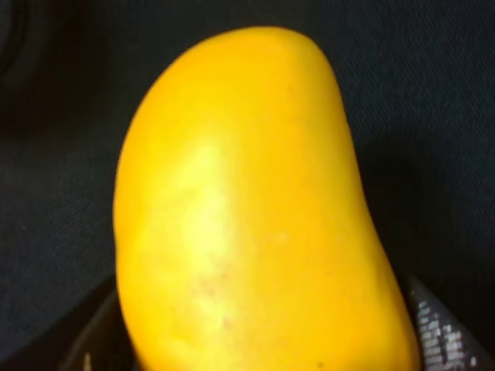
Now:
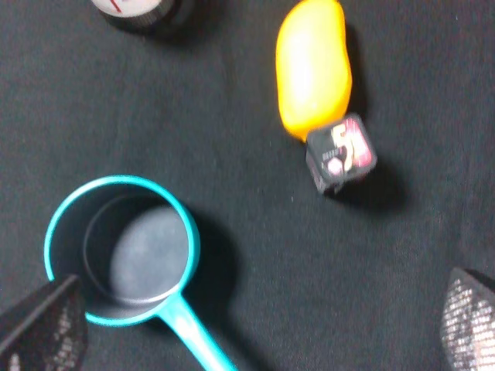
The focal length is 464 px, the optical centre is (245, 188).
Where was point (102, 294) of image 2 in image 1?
out of view
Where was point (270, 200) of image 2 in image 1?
out of view
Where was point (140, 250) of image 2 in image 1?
out of view
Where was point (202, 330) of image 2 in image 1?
out of view
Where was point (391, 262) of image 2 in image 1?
out of view
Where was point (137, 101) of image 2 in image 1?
out of view
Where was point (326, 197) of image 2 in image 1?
out of view
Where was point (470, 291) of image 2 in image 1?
on the gripper
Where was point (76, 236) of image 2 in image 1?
out of view
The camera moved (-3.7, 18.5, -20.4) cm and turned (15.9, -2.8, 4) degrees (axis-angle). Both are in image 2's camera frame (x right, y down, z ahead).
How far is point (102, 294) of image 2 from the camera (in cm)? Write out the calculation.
Same point in image 1: out of view, so can't triangulate
Depth ≈ 40.5 cm
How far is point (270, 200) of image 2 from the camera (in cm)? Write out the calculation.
Same point in image 1: out of view, so can't triangulate
Depth ≈ 41.6 cm
